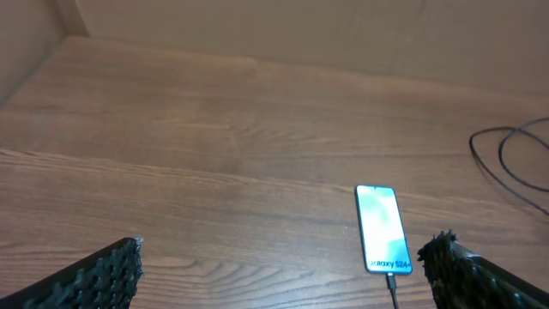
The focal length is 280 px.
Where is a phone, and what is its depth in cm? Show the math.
Pixel: (382, 228)
Opposite edges: (376, 185), (389, 272)
Size in the image = √((389 − 376)² + (272 − 185)²) = 88 px
Real size ≈ 15.7 cm
Depth = focal length × real size ÷ size in the image = 280 × 15.7 ÷ 88 = 50.0 cm
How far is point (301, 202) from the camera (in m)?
0.51
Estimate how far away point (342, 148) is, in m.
0.59
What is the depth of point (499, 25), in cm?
65.2
